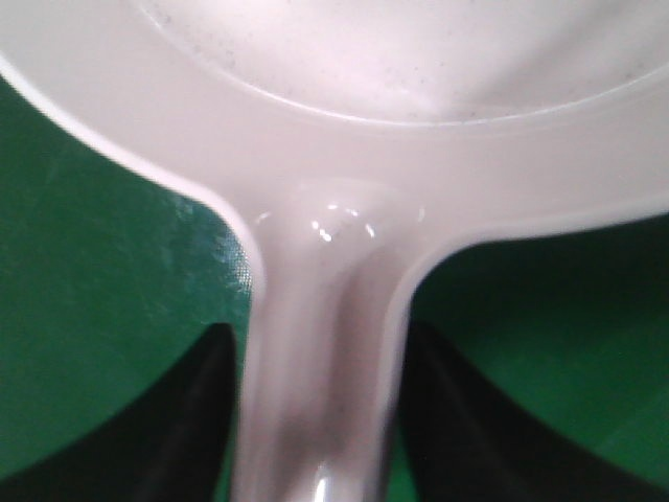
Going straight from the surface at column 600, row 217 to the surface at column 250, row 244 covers 7.9 cm.
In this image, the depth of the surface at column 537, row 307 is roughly 15.5 cm.
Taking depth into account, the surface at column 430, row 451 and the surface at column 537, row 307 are 7.7 cm apart.
